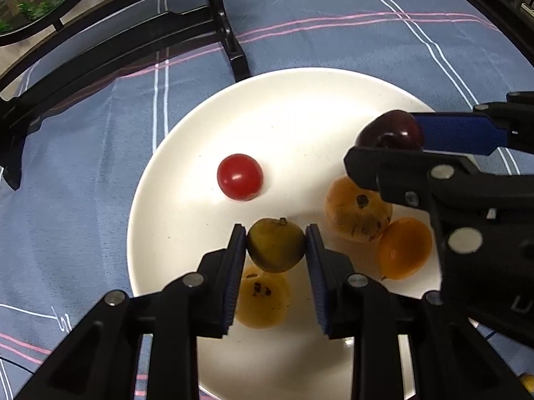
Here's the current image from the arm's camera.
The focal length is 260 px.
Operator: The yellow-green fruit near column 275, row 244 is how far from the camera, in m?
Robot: roughly 0.111 metres
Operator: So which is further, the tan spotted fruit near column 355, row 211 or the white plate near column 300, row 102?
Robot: the white plate
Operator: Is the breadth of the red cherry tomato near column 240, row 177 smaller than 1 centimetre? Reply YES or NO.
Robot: NO
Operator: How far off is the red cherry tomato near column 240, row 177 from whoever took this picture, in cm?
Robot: roughly 16.9 centimetres
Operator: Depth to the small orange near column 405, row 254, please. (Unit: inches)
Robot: roughly 5.3 inches
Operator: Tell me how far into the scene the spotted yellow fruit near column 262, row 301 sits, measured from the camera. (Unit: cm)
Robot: roughly 12.1 centimetres
